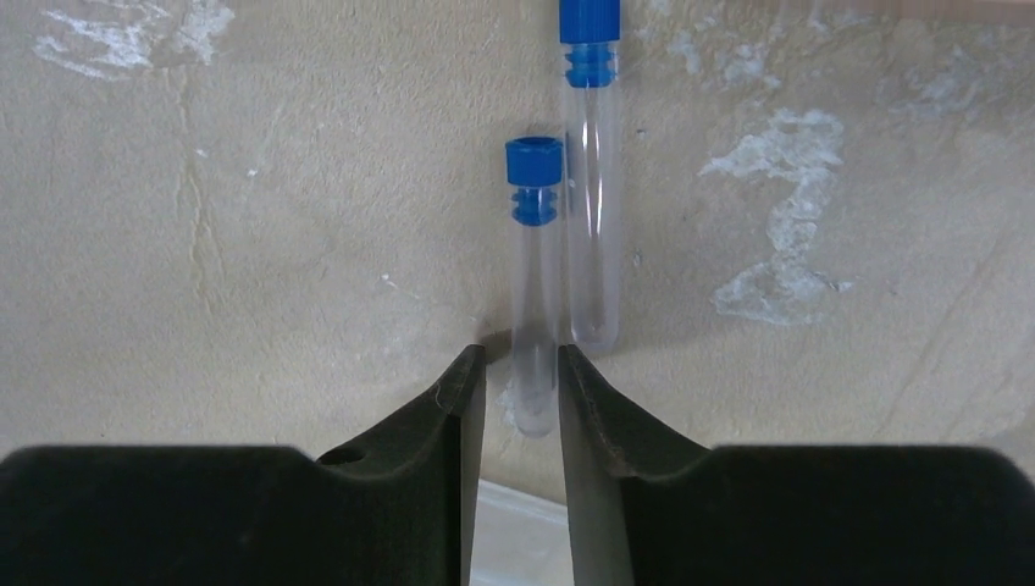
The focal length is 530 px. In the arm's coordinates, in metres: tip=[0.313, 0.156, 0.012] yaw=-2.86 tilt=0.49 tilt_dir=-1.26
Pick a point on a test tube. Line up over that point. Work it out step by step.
Test tube: pixel (535, 293)
Going straight down, the gripper lands at: (521, 351)
Offset right in the image: about 0.003 m
Offset up in the image: about 0.019 m
Image right, in the arm's axes = (cos(yaw), sin(yaw)) = (cos(-2.86), sin(-2.86)) = (-0.961, -0.278)
Image up, in the arm's axes = (-sin(yaw), cos(yaw)) = (0.278, -0.961)
Move = offset right * image right + offset up * image up = 0.003 * (-0.961, -0.278) + 0.019 * (0.278, -0.961) = (0.002, -0.019) m
New position = tip + move = (0.313, 0.156) + (0.002, -0.019) = (0.315, 0.137) m
Length of the move = sqrt(0.002^2 + (-0.019)^2) = 0.019 m
Lined up before the move (within 0.02 m)? 0.019 < 0.02, so yes
